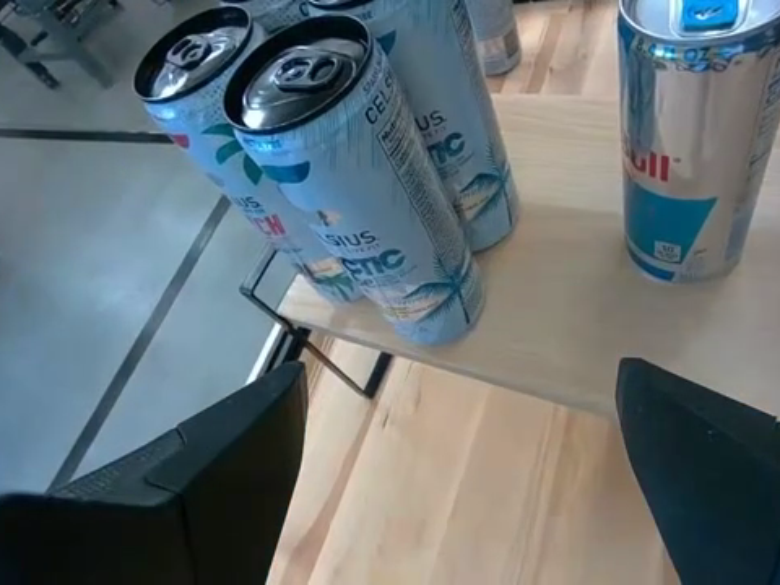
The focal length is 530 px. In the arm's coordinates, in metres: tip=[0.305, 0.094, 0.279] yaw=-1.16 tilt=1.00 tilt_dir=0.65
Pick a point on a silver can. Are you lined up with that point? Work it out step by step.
Silver can: at (701, 137)
Where the gripper would land, going straight down: (558, 526)
Error right in the image ≈ 0.078 m
Error up in the image ≈ 0.098 m
Image right, in the arm's axes = (cos(yaw), sin(yaw)) = (cos(-1.16), sin(-1.16)) = (0.399, -0.917)
Image up, in the arm's axes = (-sin(yaw), cos(yaw)) = (0.917, 0.399)
Move = error right × image right + error up × image up = 0.078 × (0.399, -0.917) + 0.098 × (0.917, 0.399) = (0.121, -0.032) m
Target = tip + move = (0.305, 0.094) + (0.121, -0.032) = (0.426, 0.062) m
Distance to move = √(0.121² + (-0.032)²) = 0.125 m
Lined up (within 0.02 m)? 0.125 ≥ 0.02, so no
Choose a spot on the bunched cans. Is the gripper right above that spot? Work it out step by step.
Bunched cans: at (361, 181)
Where the gripper would land, going straight down: (558, 526)
Error right in the image ≈ -0.033 m
Error up in the image ≈ 0.084 m
Image right, in the arm's axes = (cos(yaw), sin(yaw)) = (cos(-1.16), sin(-1.16)) = (0.399, -0.917)
Image up, in the arm's axes = (-sin(yaw), cos(yaw)) = (0.917, 0.399)
Move = error right × image right + error up × image up = -0.033 × (0.399, -0.917) + 0.084 × (0.917, 0.399) = (0.064, 0.064) m
Target = tip + move = (0.305, 0.094) + (0.064, 0.064) = (0.369, 0.158) m
Distance to move = √(0.064² + 0.064²) = 0.091 m
Lined up (within 0.02 m)? 0.091 ≥ 0.02, so no
